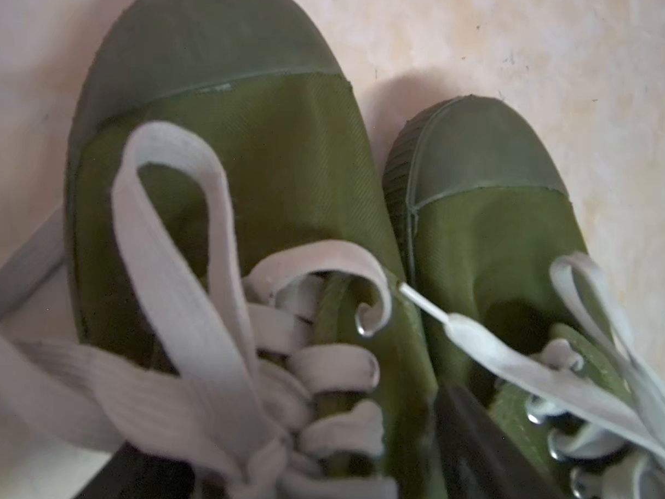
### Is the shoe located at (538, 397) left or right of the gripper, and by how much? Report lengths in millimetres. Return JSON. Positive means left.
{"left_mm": -70}

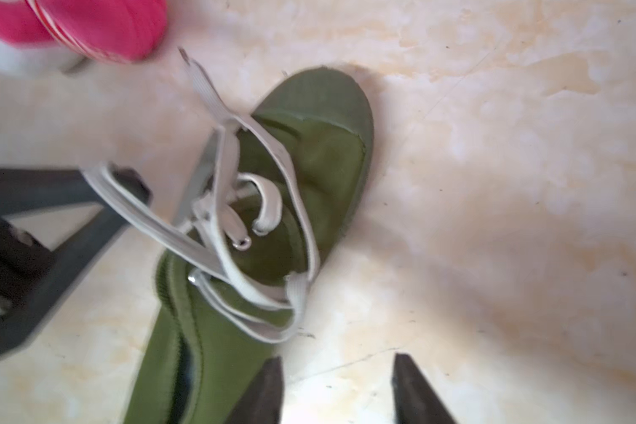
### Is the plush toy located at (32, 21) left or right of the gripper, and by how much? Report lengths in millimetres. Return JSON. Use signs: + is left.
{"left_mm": 246}

